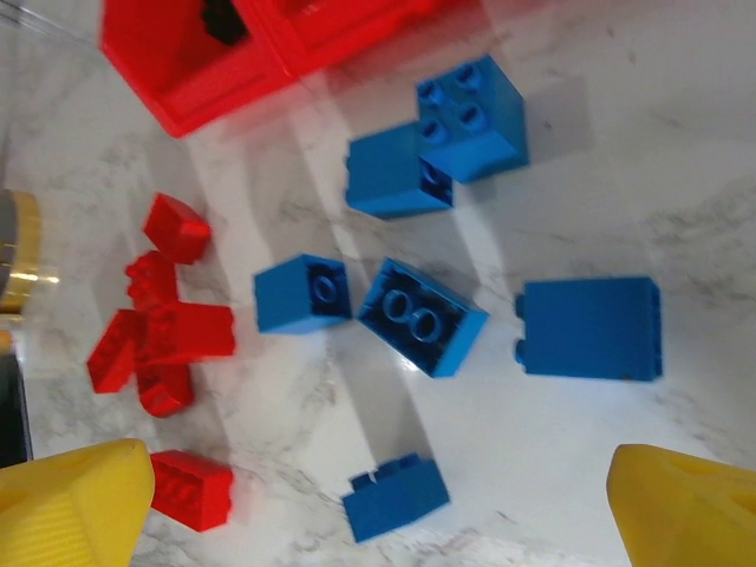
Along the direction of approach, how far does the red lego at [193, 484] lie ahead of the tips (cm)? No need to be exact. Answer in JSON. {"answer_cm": 13}
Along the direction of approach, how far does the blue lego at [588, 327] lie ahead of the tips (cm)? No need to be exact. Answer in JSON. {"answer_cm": 6}
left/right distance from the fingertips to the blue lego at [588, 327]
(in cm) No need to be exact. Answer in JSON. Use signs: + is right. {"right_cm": 6}
